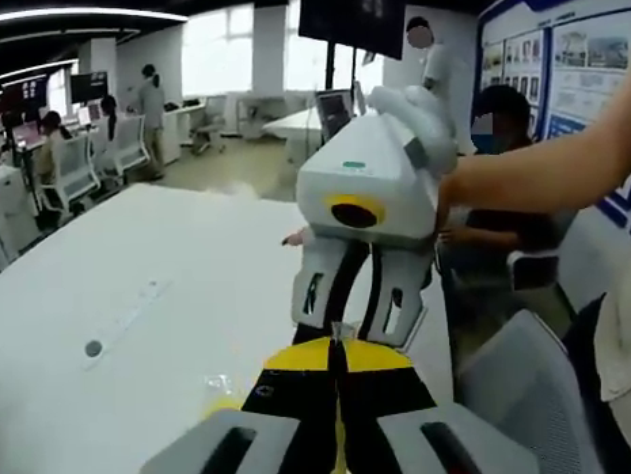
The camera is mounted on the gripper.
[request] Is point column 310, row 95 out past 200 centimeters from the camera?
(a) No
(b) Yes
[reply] b
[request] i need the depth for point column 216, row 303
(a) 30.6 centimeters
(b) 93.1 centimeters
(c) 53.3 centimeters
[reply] c
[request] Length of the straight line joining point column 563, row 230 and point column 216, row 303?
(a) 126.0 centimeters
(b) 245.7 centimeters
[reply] a
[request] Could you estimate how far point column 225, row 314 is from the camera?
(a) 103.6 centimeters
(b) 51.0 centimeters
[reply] b
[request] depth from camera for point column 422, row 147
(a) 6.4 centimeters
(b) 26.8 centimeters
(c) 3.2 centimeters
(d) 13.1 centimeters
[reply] d
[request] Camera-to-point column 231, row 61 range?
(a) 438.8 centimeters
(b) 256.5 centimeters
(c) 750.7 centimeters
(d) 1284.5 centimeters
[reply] a
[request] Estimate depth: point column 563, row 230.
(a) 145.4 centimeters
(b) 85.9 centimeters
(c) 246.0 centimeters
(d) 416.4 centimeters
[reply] b
